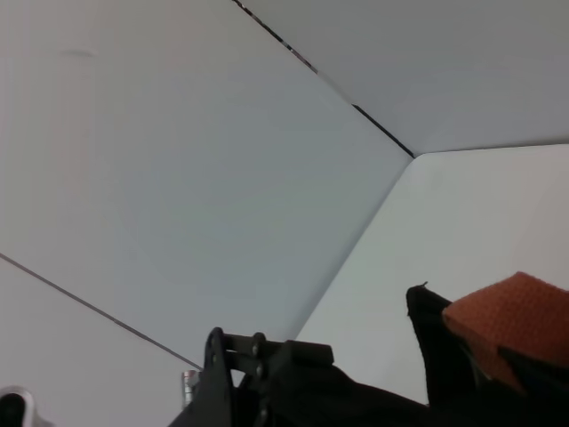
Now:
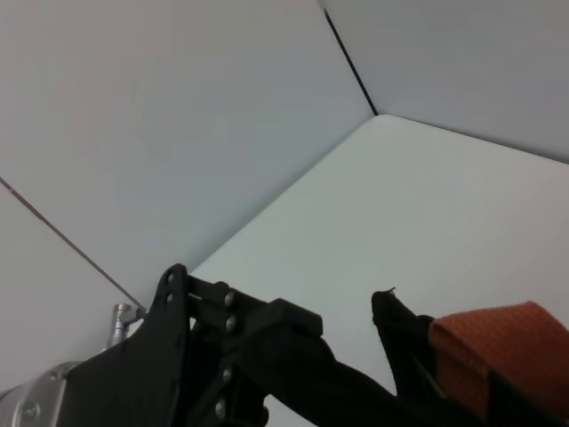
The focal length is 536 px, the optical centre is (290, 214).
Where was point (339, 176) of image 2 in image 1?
[393, 224]
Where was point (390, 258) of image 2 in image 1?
[456, 285]
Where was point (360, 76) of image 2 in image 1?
[386, 129]
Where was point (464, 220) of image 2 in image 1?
[514, 227]
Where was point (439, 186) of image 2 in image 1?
[484, 203]
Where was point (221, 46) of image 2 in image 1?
[252, 146]
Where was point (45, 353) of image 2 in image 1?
out of view
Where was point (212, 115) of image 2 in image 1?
[262, 206]
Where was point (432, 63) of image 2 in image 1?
[437, 96]
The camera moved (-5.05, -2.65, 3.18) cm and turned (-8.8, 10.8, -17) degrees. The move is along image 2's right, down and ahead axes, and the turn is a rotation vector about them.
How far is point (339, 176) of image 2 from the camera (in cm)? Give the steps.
In image 1: (393, 224)
Lens distortion: small
Corrected for the turn = (393, 224) rotated by (8.8, -10.8, 17) degrees = (297, 157)
Parallax in x = 297 - 339 = -42 px
Pixels from centre = 297 - 290 = 7 px
Depth = (focal length × move right - pixels from centre × move ahead) / parallax = (536 × (-5.05) - 7 × 3.18) / (-42) = (-2706.8 - 22.26) / (-42) = -2729.06 / (-42) = 65.0 cm
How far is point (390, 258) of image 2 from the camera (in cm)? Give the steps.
In image 1: (456, 285)
Lens distortion: small
Corrected for the turn = (456, 285) rotated by (8.8, -10.8, 17) degrees = (335, 231)
Parallax in x = 335 - 390 = -55 px
Pixels from centre = 335 - 290 = 45 px
Depth = (focal length × move right - pixels from centre × move ahead) / parallax = (536 × (-5.05) - 45 × 3.18) / (-55) = (-2706.8 - 143.1) / (-55) = -2849.9 / (-55) = 51.8 cm
